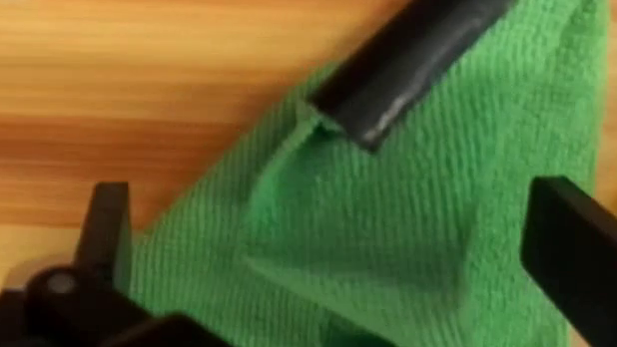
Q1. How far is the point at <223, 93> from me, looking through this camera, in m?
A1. 0.19

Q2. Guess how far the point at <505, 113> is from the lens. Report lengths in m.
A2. 0.19

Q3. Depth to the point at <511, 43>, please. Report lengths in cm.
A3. 18

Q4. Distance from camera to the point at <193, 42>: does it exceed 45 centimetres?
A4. no

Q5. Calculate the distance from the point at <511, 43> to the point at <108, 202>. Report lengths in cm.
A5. 11

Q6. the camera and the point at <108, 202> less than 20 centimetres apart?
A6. yes

